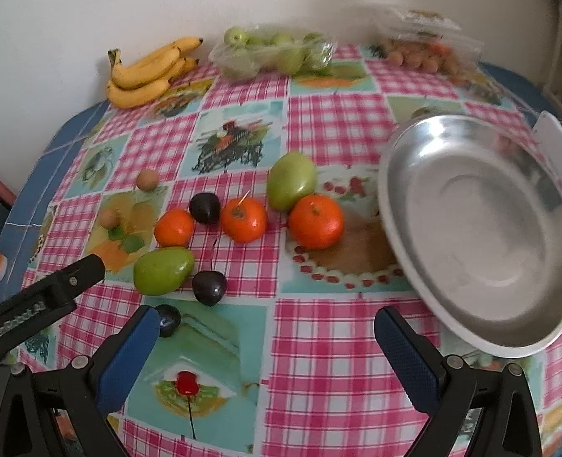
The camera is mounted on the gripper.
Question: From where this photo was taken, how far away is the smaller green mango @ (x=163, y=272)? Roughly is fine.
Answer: Depth: 18 centimeters.

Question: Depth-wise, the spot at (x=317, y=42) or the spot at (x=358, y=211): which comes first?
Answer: That would be the spot at (x=358, y=211).

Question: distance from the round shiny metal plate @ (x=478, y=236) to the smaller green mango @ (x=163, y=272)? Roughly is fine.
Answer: My estimate is 27 centimeters.

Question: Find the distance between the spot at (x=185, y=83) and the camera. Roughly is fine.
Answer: The depth is 40 centimeters.

